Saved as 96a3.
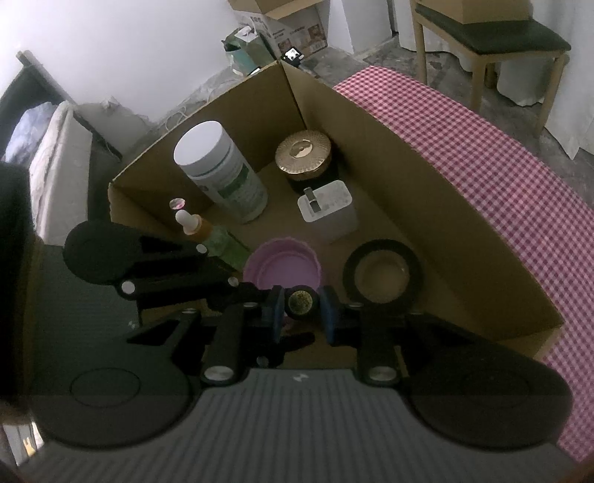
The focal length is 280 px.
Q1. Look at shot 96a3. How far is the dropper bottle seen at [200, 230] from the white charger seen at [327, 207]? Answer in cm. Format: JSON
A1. {"answer_cm": 11.1}

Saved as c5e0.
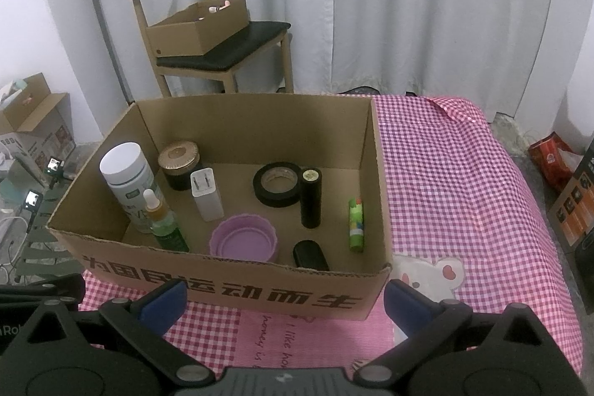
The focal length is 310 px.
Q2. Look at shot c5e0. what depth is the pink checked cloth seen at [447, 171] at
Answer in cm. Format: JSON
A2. {"answer_cm": 37.2}

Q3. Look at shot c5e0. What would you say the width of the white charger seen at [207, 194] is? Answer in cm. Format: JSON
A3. {"answer_cm": 2.7}

